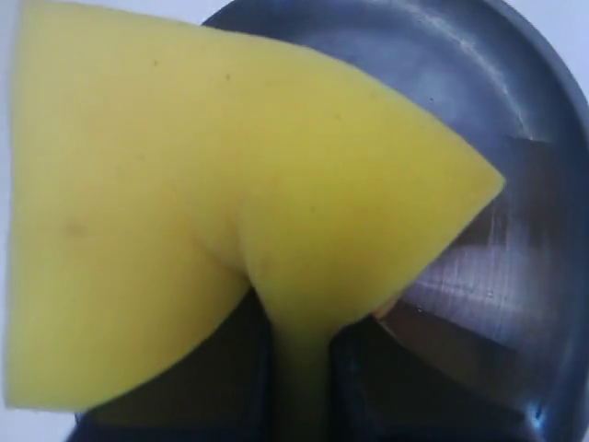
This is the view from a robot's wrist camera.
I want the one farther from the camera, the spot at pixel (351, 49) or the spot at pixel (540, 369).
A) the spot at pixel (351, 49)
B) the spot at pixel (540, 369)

A)

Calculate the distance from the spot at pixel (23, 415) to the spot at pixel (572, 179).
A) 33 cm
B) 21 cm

A)

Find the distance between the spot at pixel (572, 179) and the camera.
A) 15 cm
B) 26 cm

A)

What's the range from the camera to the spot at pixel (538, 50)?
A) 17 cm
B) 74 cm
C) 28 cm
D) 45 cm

A)

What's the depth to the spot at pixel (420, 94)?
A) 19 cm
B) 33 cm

A)

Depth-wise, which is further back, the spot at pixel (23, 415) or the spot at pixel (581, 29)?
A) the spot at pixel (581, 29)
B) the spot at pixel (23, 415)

B)

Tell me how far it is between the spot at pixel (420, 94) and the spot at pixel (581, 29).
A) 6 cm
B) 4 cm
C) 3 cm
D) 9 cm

A)

